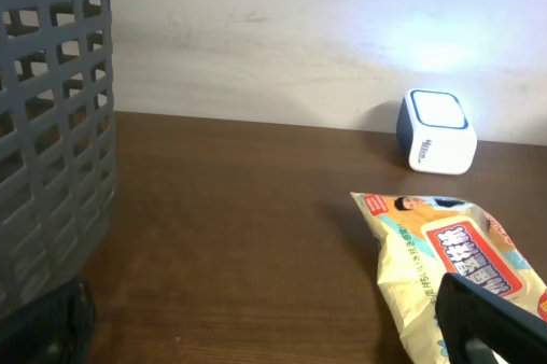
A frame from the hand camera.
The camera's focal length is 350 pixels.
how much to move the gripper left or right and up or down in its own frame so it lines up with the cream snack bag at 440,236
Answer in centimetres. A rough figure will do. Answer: 15 cm right, 12 cm down
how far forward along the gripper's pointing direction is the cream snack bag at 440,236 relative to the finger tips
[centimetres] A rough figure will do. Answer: Around 18 cm
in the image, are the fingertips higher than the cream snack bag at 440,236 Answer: No
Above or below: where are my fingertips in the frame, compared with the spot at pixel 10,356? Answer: Above
